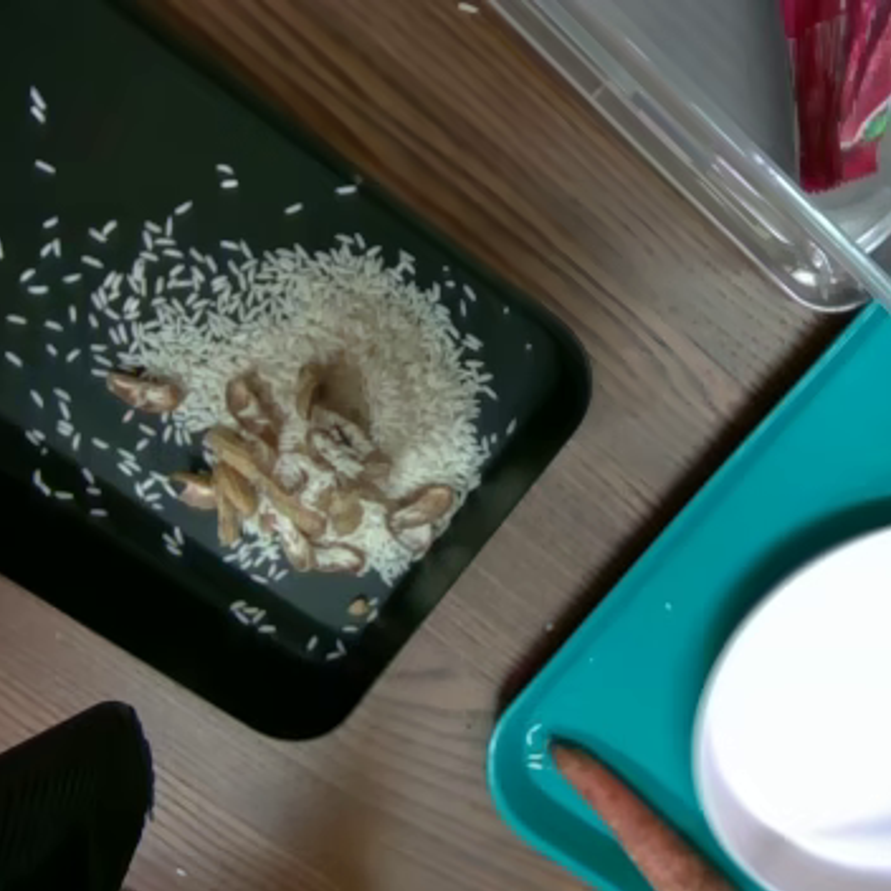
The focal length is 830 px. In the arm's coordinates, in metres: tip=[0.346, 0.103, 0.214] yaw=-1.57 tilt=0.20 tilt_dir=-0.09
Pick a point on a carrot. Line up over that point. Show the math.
Carrot: at (661, 851)
Spot straight below the gripper: (530, 397)
Error right in the picture ≈ 0.056 m
Error up in the picture ≈ -0.187 m
Picture right, in the arm's axes = (cos(yaw), sin(yaw)) = (cos(-1.57), sin(-1.57)) = (0.001, -1.000)
Picture up, in the arm's axes = (-sin(yaw), cos(yaw)) = (1.000, 0.001)
Move = error right × picture right + error up × picture up = 0.056 × (0.001, -1.000) + (-0.187) × (1.000, 0.001) = (-0.187, -0.056) m
New position = tip + move = (0.346, 0.103) + (-0.187, -0.056) = (0.159, 0.047) m
Distance to move = √((-0.187)² + (-0.056)²) = 0.195 m
Lined up already (within 0.02 m)? 0.195 ≥ 0.02, so no
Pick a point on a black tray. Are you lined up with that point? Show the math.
Black tray: at (150, 117)
Spot straight below the gripper: (530, 397)
Error right in the picture ≈ -0.131 m
Error up in the picture ≈ 0.096 m
Picture right, in the arm's axes = (cos(yaw), sin(yaw)) = (cos(-1.57), sin(-1.57)) = (0.001, -1.000)
Picture up, in the arm's axes = (-sin(yaw), cos(yaw)) = (1.000, 0.001)
Move = error right × picture right + error up × picture up = -0.131 × (0.001, -1.000) + 0.096 × (1.000, 0.001) = (0.096, 0.131) m
New position = tip + move = (0.346, 0.103) + (0.096, 0.131) = (0.442, 0.234) m
Distance to move = √(0.096² + 0.131²) = 0.162 m
Lined up (within 0.02 m)? 0.162 ≥ 0.02, so no
